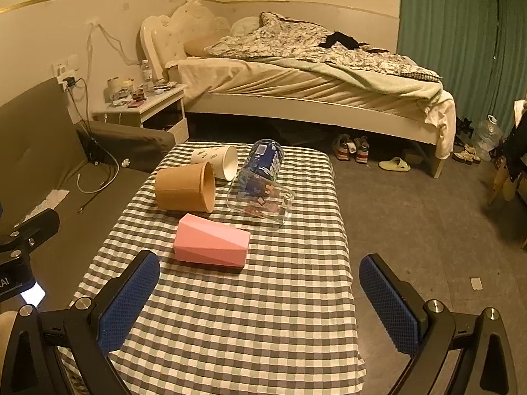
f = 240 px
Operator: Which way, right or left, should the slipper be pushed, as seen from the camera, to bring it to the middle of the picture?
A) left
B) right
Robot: A) left
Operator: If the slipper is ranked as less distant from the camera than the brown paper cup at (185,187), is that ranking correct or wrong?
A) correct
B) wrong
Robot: B) wrong
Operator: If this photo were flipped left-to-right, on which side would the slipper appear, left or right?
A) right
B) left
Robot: B) left
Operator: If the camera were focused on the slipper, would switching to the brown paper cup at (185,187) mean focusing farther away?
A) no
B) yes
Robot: A) no
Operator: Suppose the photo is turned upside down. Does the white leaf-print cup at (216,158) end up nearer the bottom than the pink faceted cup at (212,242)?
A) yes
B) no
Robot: A) yes
